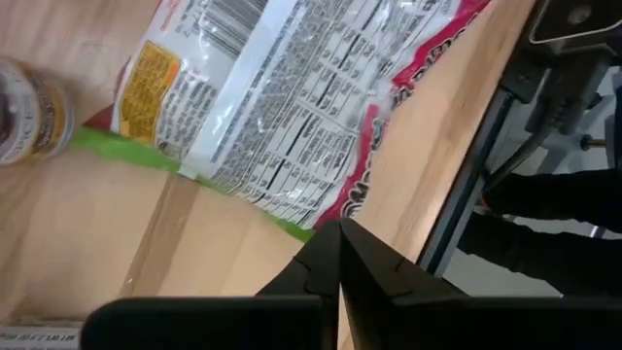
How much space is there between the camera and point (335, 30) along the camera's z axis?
10.8 cm

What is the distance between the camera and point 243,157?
0.114m

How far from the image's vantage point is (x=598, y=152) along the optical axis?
42.89 inches

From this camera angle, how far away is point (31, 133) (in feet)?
0.333

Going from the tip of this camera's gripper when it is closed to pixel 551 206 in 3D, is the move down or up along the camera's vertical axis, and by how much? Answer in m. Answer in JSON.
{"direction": "down", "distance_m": 0.059}

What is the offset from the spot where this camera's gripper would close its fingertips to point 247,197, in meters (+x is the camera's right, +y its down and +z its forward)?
(-0.036, -0.011, 0.016)

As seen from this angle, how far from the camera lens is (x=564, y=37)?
0.151 meters

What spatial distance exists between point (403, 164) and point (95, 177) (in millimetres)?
148

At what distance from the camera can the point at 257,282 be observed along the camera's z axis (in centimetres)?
16.0

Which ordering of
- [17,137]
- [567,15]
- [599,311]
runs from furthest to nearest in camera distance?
[567,15]
[17,137]
[599,311]

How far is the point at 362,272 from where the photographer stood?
0.073m

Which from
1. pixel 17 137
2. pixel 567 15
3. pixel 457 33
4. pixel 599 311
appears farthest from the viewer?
pixel 567 15

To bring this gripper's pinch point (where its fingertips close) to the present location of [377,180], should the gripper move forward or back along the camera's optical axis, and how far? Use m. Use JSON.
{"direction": "forward", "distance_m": 0.059}

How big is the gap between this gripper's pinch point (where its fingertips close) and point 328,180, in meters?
0.025

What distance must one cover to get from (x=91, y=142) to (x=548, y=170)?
139.1 cm

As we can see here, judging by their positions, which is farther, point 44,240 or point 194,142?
point 44,240

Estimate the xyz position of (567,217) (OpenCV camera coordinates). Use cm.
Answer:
(67.1, 10.4, 82.1)

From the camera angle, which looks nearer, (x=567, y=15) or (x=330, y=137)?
(x=330, y=137)

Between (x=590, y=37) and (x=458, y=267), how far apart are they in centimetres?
125.4

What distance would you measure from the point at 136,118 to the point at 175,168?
28 millimetres

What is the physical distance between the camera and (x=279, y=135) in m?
0.115

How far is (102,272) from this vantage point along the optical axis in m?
0.140

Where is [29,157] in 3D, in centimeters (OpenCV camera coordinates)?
(-9.9, -0.7, 10.9)

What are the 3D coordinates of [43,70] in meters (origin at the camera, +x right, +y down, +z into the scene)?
(-0.107, -0.043, 0.124)
